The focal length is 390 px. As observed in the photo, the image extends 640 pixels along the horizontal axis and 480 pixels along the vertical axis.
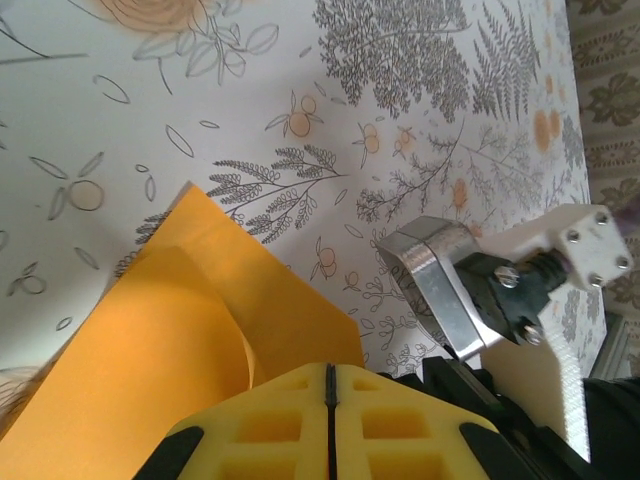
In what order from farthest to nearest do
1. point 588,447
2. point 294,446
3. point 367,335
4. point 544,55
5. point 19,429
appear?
point 544,55
point 367,335
point 588,447
point 19,429
point 294,446

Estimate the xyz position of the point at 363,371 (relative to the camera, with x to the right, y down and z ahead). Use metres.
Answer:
(0.009, 0.028, 0.084)

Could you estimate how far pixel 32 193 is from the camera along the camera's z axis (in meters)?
0.106

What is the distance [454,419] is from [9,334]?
112 millimetres

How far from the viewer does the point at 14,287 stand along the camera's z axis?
0.103 metres

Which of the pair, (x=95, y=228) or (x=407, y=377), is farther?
(x=407, y=377)

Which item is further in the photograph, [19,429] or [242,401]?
[19,429]

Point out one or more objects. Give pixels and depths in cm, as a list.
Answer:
- paper (150, 340): 12.6 cm
- metal bracket (440, 290): 11.6 cm

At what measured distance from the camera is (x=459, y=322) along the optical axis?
0.386 feet

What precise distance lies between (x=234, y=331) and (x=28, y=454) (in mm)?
67

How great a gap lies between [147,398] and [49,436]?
26 millimetres

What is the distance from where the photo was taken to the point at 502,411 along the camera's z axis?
129mm

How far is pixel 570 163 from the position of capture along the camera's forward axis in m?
0.431

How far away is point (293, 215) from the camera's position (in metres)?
0.167

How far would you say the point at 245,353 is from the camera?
149 millimetres

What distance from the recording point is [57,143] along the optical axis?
110 mm

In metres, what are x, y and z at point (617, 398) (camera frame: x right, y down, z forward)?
(0.105, 0.056, 0.138)

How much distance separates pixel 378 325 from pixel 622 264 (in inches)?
4.72
